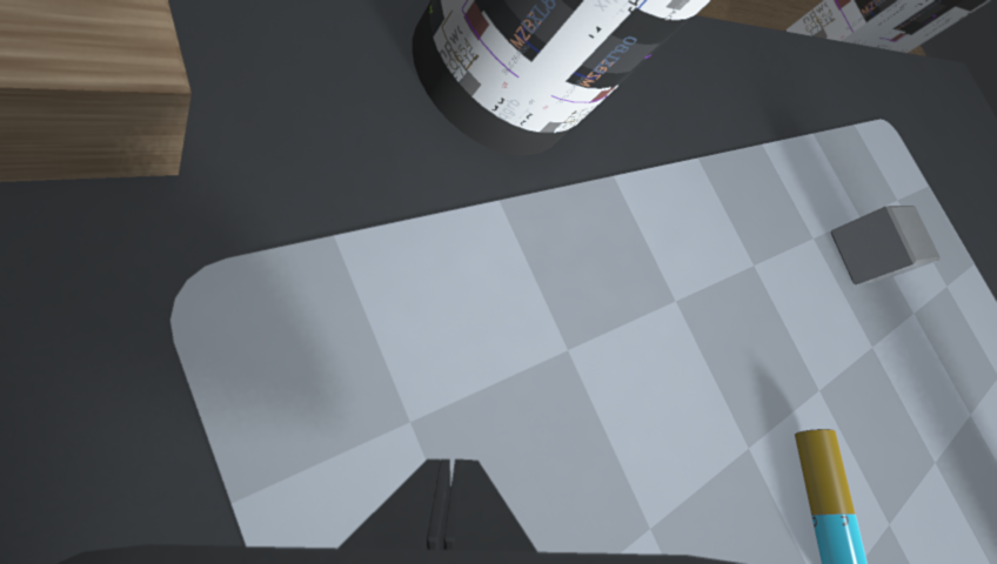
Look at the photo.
the block near column 884, row 243 left-right offset from the jaws = 19.4 cm right
the battery left-right offset from the jaws = 12.8 cm right
the surface at column 533, row 195 left-right offset from the jaws = 2.1 cm right
